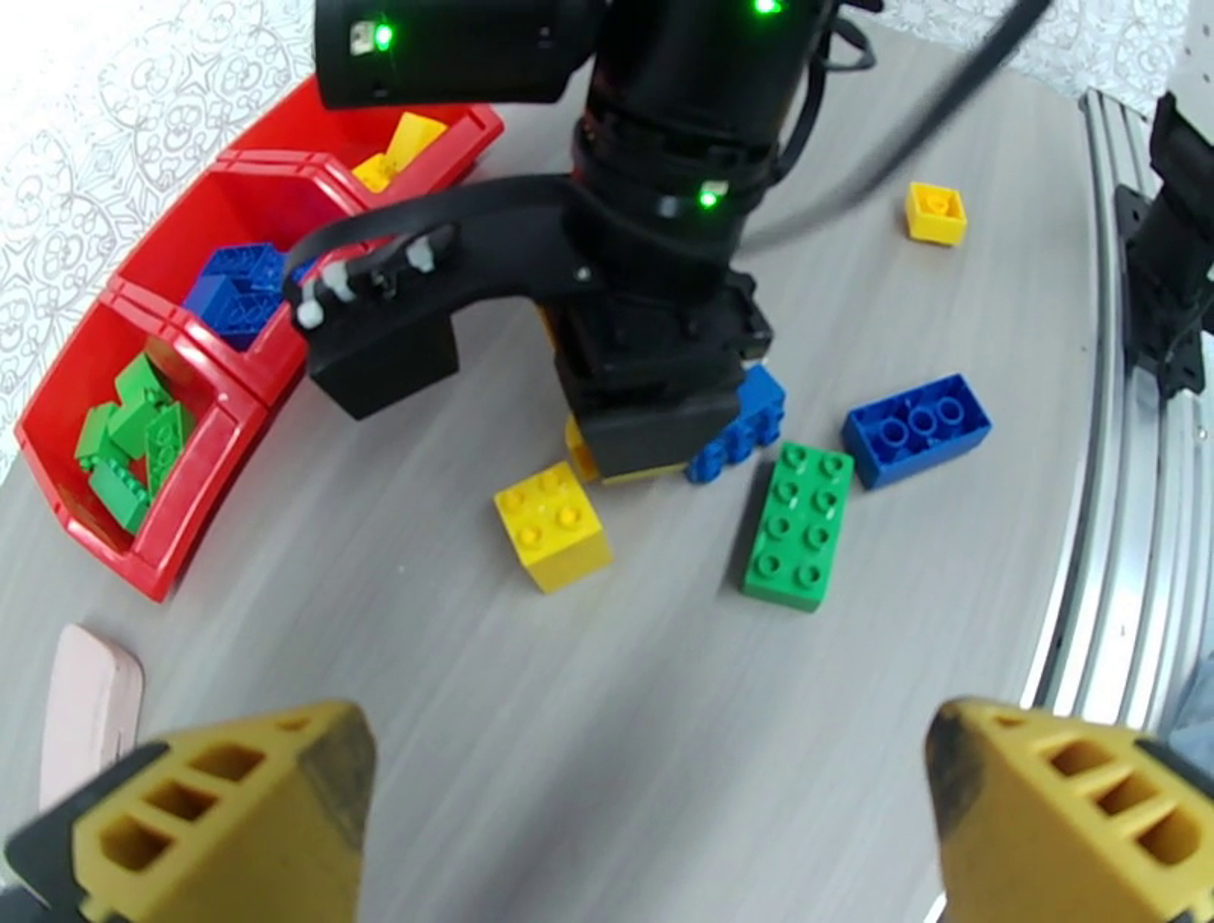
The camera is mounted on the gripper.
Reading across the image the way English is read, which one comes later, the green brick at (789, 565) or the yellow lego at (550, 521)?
the green brick
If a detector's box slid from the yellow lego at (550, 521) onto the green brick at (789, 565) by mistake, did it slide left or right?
right
